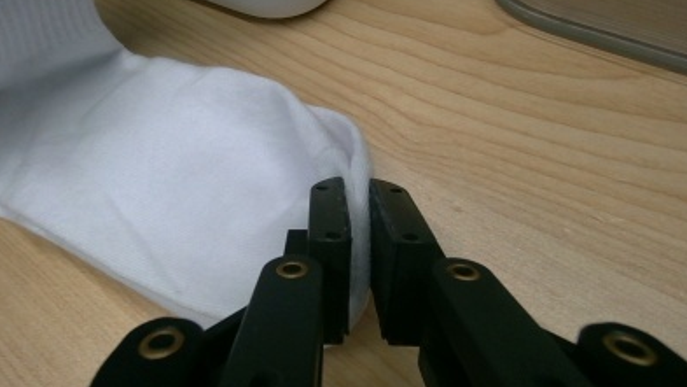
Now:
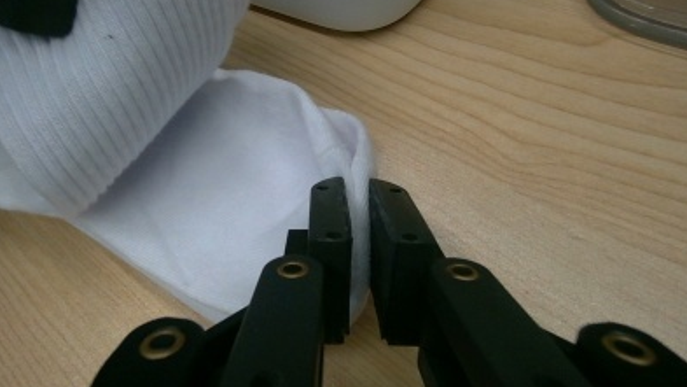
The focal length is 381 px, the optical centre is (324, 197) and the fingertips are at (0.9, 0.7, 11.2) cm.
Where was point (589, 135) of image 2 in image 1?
[479, 117]
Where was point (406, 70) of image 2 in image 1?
[320, 56]
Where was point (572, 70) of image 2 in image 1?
[471, 57]
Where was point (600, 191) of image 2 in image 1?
[483, 168]
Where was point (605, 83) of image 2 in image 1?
[499, 69]
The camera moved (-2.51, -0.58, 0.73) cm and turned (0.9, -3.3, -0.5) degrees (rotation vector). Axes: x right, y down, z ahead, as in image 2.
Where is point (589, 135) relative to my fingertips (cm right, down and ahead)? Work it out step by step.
In image 1: (479, 117)
Lens distortion: small
With the camera's turn undone = (479, 117) rotated by (-0.9, 3.3, 0.5) degrees = (505, 123)
Shift in x = 505 - 589 = -84 px
Pixels from centre = 505 - 324 = 181 px
Depth = (focal length × move right - pixels from centre × move ahead) / shift = (381 × (-2.51) - 181 × 0.73) / (-84) = (-956.31 - 132.13) / (-84) = -1088.44 / (-84) = 13.0 cm
Right of the camera = (x - centre x) × depth / focal length = (589 - 324) × 13.0 / 381 = 9.0 cm
Down from the camera = (y - centre y) × depth / focal length = (135 - 197) × 13.0 / 381 = -2.1 cm
From the fingertips = (right, down, depth) - fingertips = (9.0, -2.1, 13.0) - (0.9, 0.7, 11.2) = (8.1, -2.8, 1.8) cm
Would closing now pinch that exact spot? no
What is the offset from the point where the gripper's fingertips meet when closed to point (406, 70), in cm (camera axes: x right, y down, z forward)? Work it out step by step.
In image 1: (320, 56)
Lens distortion: small
With the camera's turn undone = (320, 56) rotated by (-0.9, 3.3, 0.5) degrees = (343, 63)
Shift in x = 343 - 406 = -63 px
Pixels from centre = 343 - 324 = 19 px
Depth = (focal length × move right - pixels from centre × move ahead) / shift = (381 × (-2.51) - 19 × 0.73) / (-63) = (-956.31 - 13.87) / (-63) = -970.18 / (-63) = 15.4 cm
Right of the camera = (x - centre x) × depth / focal length = (406 - 324) × 15.4 / 381 = 3.3 cm
Down from the camera = (y - centre y) × depth / focal length = (70 - 197) × 15.4 / 381 = -5.1 cm
From the fingertips = (right, down, depth) - fingertips = (3.3, -5.1, 15.4) - (0.9, 0.7, 11.2) = (2.4, -5.8, 4.2) cm
Would closing now pinch that exact spot? no
